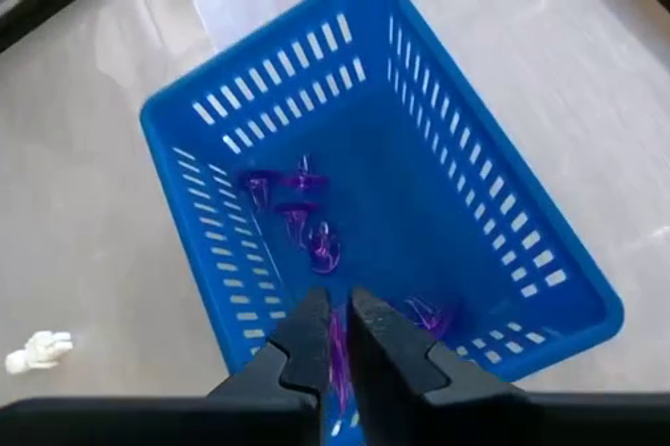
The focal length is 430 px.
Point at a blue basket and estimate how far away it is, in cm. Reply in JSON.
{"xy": [338, 86], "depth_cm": 20.7}
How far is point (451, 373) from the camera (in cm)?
6.5
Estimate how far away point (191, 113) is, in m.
0.188
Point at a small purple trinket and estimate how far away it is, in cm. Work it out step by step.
Pixel: (324, 247)
Edge pixels: (325, 221), (325, 274)
Apparent span = 274 - 221 = 53 px
Real span ~ 2.5 cm
Distance from the camera = focal length * real span / apparent span = 430 * 2.5 / 53 = 20.3 cm
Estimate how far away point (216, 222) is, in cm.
18.3
